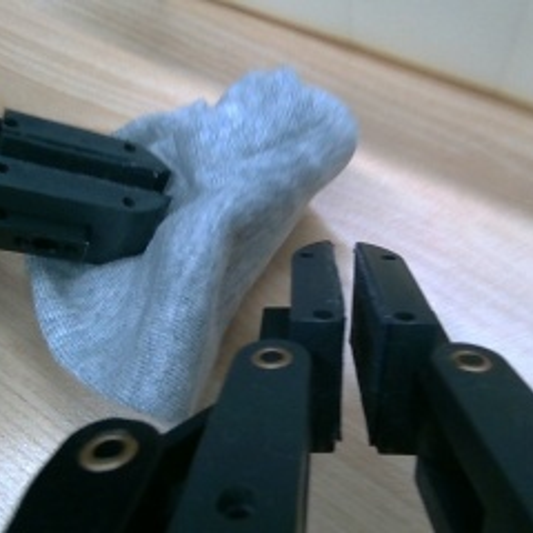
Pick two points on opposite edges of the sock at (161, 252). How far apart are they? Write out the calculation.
Real size ≈ 8.1 cm
Edge pixels: (82, 380), (276, 69)
Size in the image = √((276 − 82)² + (380 − 69)²) = 367 px
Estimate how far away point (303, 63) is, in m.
0.18
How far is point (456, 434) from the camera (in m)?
0.06
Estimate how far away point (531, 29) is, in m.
0.14
